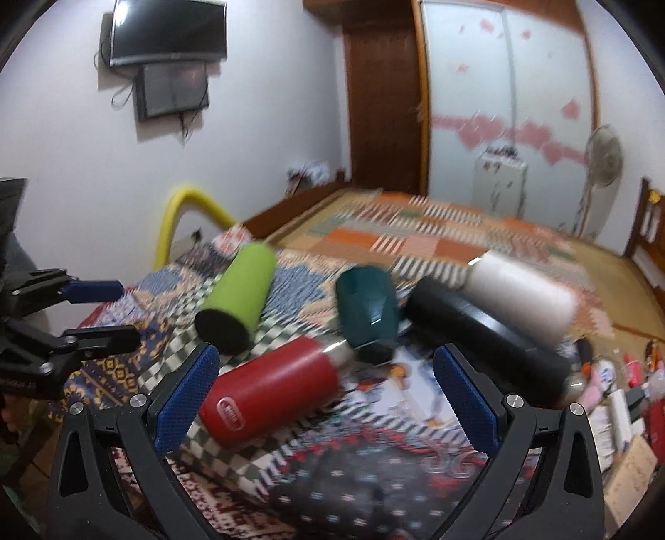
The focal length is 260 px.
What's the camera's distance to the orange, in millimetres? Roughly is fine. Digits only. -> no orange visible
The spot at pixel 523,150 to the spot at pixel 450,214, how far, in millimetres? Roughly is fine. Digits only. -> 1200
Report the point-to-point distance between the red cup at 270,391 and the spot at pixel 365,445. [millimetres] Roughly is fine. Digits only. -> 89
